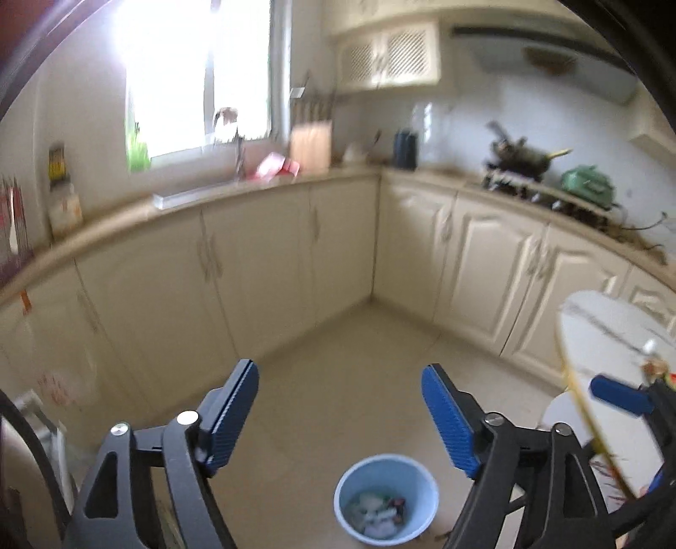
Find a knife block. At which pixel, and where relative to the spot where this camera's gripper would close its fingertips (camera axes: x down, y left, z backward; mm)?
(310, 143), offset (-756, 134, -980)

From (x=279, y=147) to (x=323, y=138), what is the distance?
13.44 inches

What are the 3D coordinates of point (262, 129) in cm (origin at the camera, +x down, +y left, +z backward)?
(-97.6, 44.9, -129.1)

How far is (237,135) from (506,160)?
3.887 feet

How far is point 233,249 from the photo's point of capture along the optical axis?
2.605 ft

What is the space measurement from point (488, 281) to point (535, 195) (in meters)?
0.435

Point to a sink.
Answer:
[203, 192]

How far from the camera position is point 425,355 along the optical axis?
120.5 cm

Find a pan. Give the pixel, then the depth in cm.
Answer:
[519, 161], 79.4 cm

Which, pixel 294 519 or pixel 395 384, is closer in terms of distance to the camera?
pixel 294 519

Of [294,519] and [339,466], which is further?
[339,466]

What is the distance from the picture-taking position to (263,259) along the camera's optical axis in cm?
89.2

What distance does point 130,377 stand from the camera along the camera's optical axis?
25.65 inches

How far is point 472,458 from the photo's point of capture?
0.064 metres

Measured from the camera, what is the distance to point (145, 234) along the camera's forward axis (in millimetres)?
569

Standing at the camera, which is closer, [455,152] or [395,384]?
[395,384]

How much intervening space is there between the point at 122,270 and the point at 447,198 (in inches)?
46.51

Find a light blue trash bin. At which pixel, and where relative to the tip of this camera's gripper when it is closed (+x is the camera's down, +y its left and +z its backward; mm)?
(387, 500), offset (580, -146, -474)

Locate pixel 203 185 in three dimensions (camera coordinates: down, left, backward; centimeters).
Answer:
(-51.3, 63.2, -105.2)

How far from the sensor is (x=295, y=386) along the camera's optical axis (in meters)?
1.049

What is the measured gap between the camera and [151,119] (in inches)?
32.04

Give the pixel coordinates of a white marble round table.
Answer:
[608, 359]
